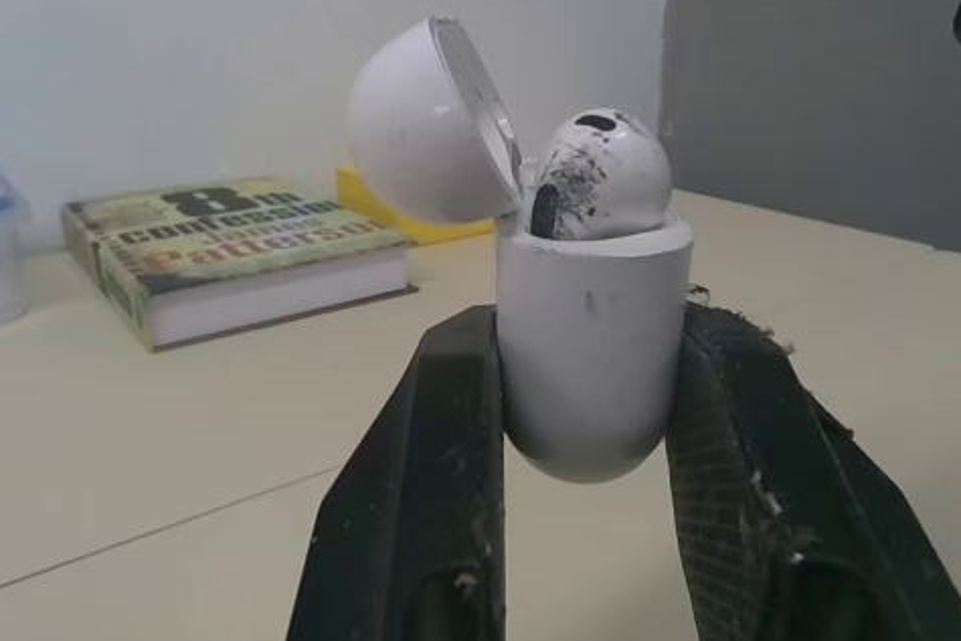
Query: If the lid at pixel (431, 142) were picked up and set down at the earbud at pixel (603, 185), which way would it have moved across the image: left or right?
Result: Right.
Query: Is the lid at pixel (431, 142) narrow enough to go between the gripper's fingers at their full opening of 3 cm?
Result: Yep.
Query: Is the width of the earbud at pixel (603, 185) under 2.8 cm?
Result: Yep.
